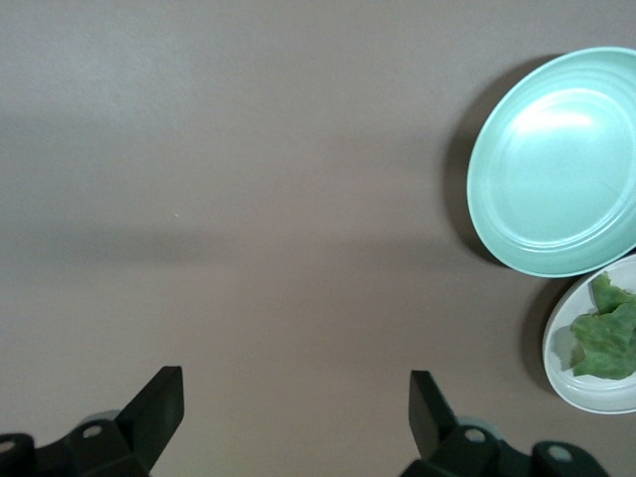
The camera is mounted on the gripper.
[request] Which is closer to the robot gripper's fingertips: the mint-green plate at (556, 169), or the beige plate at (587, 393)?
A) the beige plate
B) the mint-green plate
[reply] B)
[request] To drag the mint-green plate at (556, 169) across to the lettuce, does it go up or down in the image?
A) down
B) up
[reply] A)
[request] Which side of the lettuce are the gripper jaws on in the image, right or left?
A) right
B) left
[reply] B)
